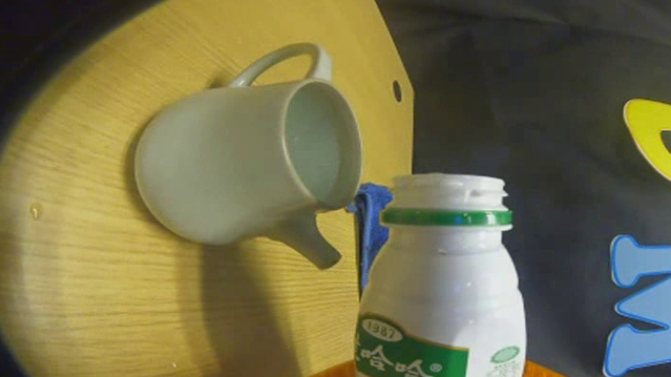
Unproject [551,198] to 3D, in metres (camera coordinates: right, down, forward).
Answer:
(0.379, -0.003, 0.416)

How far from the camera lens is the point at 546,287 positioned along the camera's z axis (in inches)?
14.26

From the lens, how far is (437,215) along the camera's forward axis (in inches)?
2.95

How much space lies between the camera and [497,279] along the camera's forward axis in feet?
0.229

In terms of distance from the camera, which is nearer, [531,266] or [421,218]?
[421,218]

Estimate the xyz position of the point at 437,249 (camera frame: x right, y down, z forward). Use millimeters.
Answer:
(28, 19, 74)

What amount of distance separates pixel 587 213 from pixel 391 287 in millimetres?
520

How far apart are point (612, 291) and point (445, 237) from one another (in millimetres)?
526

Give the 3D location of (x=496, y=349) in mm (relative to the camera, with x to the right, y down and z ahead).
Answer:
(45, 52, 61)

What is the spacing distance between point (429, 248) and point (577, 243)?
487mm

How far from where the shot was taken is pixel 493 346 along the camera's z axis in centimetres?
6.1

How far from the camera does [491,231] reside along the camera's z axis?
7.3cm

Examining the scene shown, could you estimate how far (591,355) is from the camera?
0.879ft

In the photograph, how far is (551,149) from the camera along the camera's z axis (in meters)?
0.449

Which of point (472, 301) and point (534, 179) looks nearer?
point (472, 301)

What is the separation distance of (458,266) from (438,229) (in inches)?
0.51

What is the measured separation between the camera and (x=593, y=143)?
0.408 metres

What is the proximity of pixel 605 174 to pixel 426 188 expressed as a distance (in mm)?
568

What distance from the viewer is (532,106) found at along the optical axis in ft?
1.623

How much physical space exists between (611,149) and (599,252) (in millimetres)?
265
